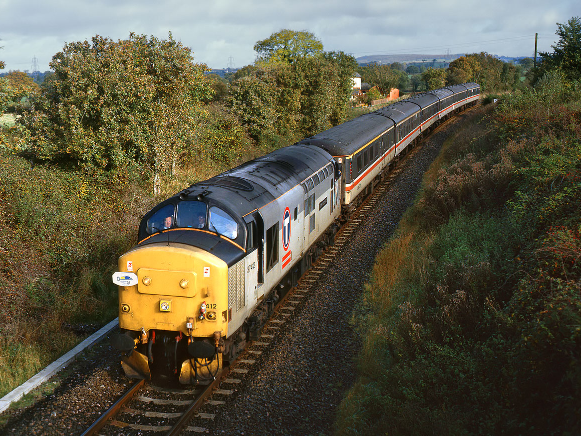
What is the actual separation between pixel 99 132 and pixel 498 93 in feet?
176

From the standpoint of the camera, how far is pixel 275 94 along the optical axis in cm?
3449

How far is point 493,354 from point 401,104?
99.6ft

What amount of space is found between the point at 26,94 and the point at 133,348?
8416 mm

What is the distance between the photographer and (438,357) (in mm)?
8549

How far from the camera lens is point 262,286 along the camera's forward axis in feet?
33.4

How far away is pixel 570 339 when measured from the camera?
20.3 feet

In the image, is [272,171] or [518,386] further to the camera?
[272,171]

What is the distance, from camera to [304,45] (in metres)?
67.6

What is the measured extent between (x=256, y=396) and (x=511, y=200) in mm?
8722

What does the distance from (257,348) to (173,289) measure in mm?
3184

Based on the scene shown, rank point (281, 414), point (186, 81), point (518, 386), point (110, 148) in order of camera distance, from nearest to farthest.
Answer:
point (518, 386)
point (281, 414)
point (110, 148)
point (186, 81)

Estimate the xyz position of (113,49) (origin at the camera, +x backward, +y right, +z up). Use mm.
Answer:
(-18432, -6808, 6452)

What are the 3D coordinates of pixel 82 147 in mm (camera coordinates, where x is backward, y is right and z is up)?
(-16552, -7185, 2443)

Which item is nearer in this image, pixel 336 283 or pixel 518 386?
pixel 518 386

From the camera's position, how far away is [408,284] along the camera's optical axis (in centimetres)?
1349

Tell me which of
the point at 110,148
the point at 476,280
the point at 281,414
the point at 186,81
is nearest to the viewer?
the point at 281,414

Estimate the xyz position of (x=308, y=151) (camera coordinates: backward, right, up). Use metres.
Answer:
(-15.82, 0.58, 2.19)

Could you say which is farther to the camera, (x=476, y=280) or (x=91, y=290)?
(x=91, y=290)

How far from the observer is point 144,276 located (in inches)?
331

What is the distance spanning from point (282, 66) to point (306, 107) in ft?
12.7

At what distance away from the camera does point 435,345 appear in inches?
345

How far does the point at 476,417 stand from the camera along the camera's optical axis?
699cm
